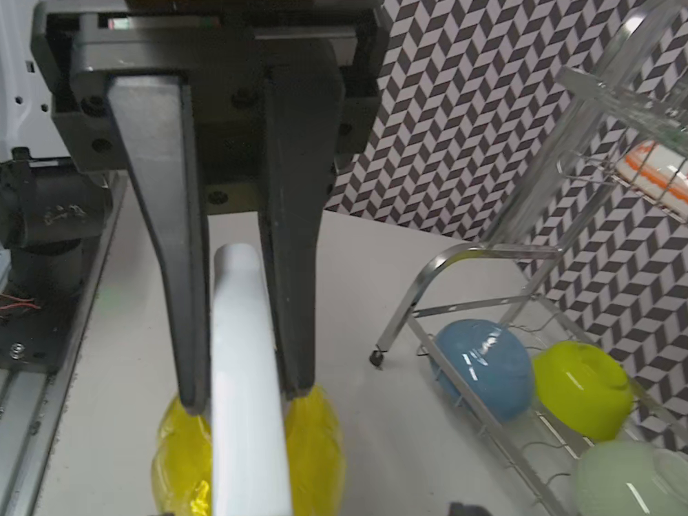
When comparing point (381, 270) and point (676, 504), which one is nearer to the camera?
point (676, 504)

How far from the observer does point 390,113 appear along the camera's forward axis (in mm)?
758

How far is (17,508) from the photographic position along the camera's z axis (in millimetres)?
297

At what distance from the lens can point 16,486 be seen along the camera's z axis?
30.7 cm

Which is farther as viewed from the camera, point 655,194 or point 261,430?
point 655,194

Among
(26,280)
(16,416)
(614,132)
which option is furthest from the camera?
(614,132)

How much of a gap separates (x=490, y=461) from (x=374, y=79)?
0.484 m

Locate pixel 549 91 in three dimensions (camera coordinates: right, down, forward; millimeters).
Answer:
(317, -249, 810)

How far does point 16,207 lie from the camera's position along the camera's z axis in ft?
1.059

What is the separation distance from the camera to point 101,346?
0.424 meters

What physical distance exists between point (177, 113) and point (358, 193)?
72.0 cm

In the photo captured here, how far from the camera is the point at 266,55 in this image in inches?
5.01

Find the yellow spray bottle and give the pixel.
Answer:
(320, 453)

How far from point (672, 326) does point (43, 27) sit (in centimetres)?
77.4

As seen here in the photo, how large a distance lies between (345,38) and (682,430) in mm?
591

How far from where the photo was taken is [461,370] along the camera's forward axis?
50.1cm

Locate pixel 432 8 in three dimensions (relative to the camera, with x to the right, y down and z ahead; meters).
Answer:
(0.116, -0.325, 0.678)

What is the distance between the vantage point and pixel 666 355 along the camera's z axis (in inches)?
27.20
